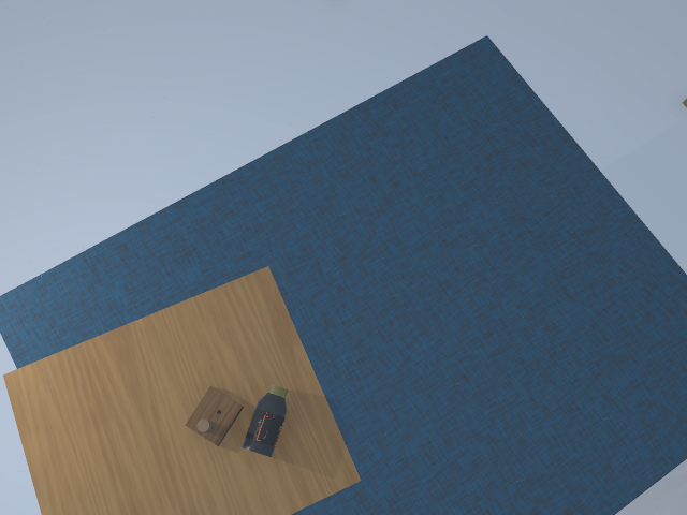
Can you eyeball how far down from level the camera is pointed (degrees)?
71
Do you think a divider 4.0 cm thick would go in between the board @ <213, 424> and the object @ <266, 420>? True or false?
false
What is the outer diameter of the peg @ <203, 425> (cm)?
1.7
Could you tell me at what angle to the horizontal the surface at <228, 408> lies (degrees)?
0
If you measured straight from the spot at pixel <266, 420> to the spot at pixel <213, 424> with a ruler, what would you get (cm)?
7.9
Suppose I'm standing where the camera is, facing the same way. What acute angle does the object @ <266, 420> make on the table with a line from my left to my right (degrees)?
72
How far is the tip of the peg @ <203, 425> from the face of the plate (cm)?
5.5
